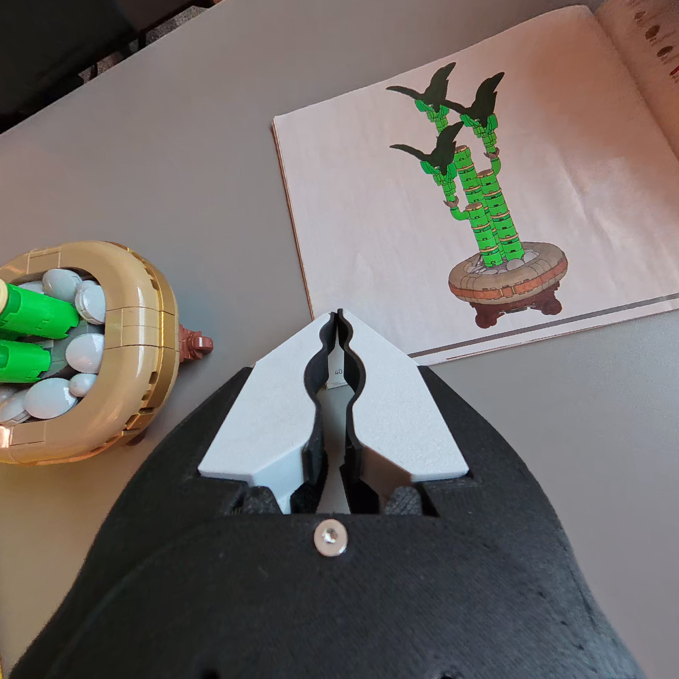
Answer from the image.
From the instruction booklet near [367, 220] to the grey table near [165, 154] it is 15.3cm.
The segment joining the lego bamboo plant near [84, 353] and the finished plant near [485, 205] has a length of 19.9cm.
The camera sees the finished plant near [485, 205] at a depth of 15.4cm.
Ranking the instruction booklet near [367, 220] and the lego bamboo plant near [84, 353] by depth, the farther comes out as the instruction booklet.
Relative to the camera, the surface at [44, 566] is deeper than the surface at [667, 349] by 2.6cm.
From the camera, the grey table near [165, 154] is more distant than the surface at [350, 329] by 8.0cm.
